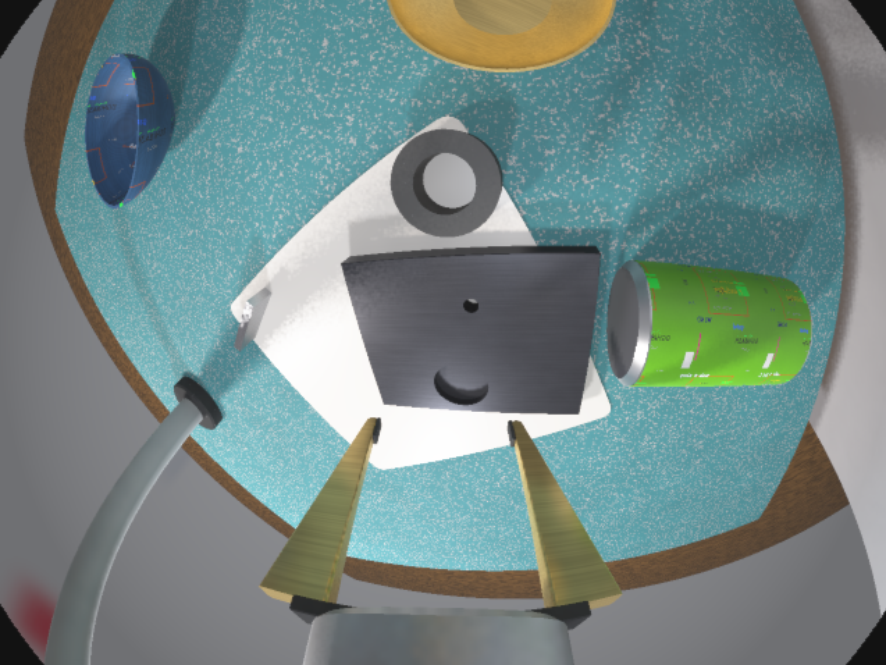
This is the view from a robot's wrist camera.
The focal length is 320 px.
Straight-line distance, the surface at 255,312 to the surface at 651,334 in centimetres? 26.2
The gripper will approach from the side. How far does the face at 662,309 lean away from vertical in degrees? 48
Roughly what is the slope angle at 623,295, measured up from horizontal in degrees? 90
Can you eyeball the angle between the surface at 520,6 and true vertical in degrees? 90
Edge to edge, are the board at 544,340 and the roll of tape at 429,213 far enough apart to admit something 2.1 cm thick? No.
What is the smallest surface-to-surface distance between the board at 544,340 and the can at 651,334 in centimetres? 0.9
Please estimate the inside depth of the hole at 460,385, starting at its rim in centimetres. 0.6
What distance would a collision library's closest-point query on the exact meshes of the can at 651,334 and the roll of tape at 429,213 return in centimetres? 7.2
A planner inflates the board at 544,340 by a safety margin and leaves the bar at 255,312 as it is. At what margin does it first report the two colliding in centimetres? 8.3
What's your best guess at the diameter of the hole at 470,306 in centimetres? 0.9
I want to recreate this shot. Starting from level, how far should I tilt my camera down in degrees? 54
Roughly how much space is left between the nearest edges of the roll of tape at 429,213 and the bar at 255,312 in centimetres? 14.0
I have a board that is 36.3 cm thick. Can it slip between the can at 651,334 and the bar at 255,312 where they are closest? No.
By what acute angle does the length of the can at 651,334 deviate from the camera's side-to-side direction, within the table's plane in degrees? 6
